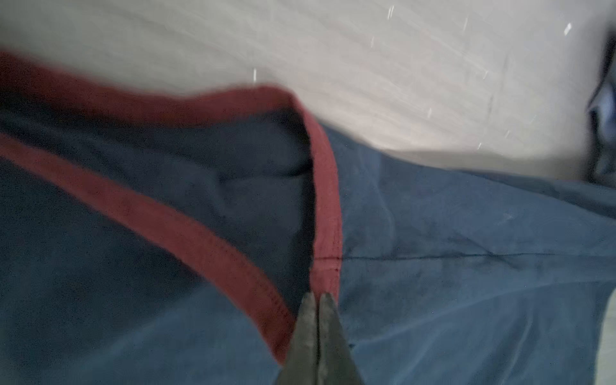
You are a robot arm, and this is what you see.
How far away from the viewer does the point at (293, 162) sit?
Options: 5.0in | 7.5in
5.0in
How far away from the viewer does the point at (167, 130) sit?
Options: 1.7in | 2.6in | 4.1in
4.1in
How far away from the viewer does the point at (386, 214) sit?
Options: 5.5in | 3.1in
5.5in
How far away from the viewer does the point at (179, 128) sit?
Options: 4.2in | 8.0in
4.2in
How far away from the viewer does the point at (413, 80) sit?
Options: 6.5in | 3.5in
6.5in
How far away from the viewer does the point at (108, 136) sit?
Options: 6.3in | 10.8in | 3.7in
3.7in
